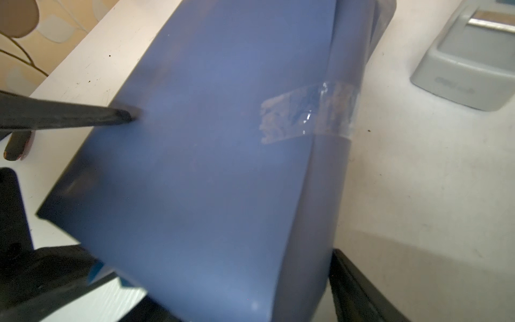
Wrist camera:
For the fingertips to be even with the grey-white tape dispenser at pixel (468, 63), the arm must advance 2.2 in.
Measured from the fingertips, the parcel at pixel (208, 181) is 2.1 in away.
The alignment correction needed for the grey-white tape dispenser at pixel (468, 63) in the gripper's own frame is 4.7 in right and 3.4 in up.
